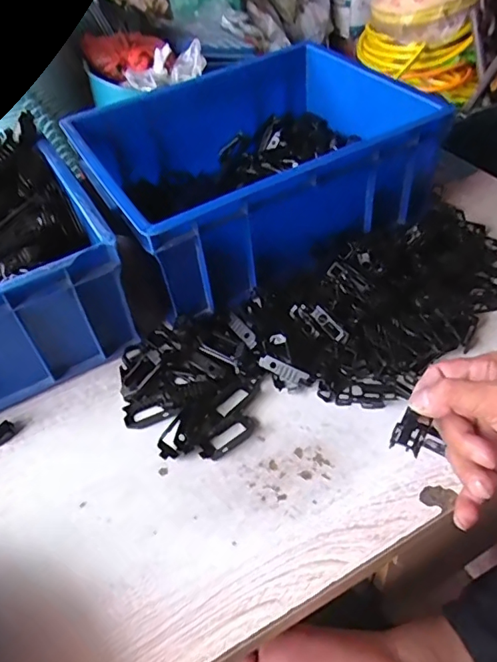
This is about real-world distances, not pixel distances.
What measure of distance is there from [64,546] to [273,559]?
6.02 inches

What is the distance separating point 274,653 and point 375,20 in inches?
87.15

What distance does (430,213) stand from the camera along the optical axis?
0.574 m

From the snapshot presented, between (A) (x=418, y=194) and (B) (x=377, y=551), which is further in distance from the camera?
(A) (x=418, y=194)

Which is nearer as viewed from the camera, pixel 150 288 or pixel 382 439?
pixel 382 439

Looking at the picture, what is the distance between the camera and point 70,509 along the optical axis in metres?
0.404

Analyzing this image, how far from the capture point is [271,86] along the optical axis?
68.0cm

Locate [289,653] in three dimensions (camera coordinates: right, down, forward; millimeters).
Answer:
(38, 301, 493)

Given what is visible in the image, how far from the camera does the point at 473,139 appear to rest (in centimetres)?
110.9

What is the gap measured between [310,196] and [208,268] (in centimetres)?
11.7

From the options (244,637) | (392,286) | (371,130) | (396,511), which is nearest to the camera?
(244,637)

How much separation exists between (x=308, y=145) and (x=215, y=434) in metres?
0.386

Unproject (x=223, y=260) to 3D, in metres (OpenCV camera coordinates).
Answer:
(-0.023, -0.066, 0.491)

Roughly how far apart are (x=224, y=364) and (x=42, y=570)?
0.206 m

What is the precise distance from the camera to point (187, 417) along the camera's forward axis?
0.442 m

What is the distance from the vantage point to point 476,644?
0.492 metres

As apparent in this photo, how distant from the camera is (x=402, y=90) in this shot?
564 mm

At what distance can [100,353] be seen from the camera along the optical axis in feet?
1.613

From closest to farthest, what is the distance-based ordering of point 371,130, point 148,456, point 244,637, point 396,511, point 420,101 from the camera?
point 244,637 < point 396,511 < point 148,456 < point 420,101 < point 371,130

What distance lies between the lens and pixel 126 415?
0.453 m

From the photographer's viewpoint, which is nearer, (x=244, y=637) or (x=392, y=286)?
(x=244, y=637)

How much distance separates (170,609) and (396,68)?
216.1cm

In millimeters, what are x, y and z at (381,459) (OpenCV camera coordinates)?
(103, 99, 408)
